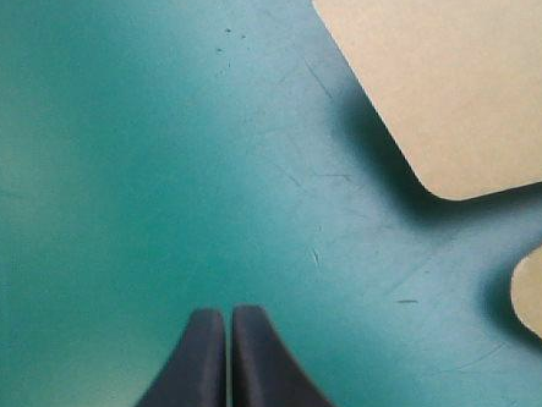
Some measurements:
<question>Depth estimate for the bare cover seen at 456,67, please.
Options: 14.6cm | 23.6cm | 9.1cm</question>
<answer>23.6cm</answer>
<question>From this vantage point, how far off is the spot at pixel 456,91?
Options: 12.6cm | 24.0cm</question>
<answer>24.0cm</answer>
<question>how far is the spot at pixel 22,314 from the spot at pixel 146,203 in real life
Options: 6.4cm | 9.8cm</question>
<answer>9.8cm</answer>
